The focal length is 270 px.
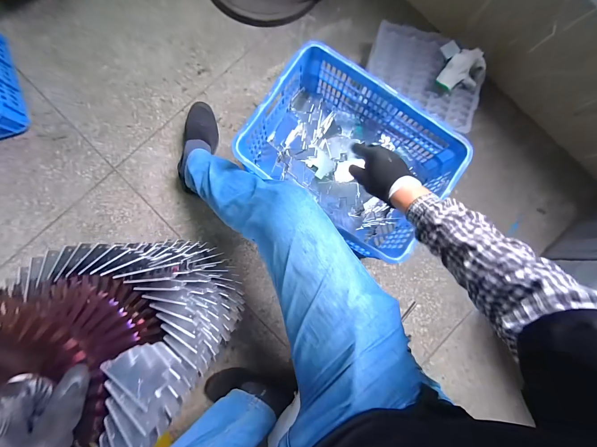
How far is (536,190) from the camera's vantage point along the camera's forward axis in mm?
857

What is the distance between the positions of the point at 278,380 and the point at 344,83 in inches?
32.55

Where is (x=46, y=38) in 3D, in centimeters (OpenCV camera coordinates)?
(-70.9, -52.3, 75.3)

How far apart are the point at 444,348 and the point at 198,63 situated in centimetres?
115.2

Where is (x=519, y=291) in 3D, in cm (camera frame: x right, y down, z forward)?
(26.4, 8.1, 32.0)

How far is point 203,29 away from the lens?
82.1 centimetres

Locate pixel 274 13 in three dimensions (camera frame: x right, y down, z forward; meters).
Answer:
(-0.074, -0.642, 0.817)

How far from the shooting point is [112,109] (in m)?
0.796

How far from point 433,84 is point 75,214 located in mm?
1097

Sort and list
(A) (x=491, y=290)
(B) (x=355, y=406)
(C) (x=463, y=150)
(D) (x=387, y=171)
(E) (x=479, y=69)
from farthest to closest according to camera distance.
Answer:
(E) (x=479, y=69) → (C) (x=463, y=150) → (D) (x=387, y=171) → (B) (x=355, y=406) → (A) (x=491, y=290)

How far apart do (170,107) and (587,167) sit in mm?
1290

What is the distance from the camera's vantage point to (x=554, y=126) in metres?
0.815

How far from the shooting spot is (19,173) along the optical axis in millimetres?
756

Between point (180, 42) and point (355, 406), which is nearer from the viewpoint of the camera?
point (355, 406)

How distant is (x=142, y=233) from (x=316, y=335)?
2.055 feet

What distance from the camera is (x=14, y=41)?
0.737 m

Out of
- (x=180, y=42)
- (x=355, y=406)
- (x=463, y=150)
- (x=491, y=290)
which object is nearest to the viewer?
(x=491, y=290)

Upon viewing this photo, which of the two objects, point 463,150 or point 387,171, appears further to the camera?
point 463,150

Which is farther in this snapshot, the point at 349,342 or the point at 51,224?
the point at 51,224

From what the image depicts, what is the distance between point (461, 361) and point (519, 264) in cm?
63.7

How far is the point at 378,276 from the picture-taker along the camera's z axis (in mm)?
835

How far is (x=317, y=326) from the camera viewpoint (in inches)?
17.30

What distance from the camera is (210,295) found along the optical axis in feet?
1.907
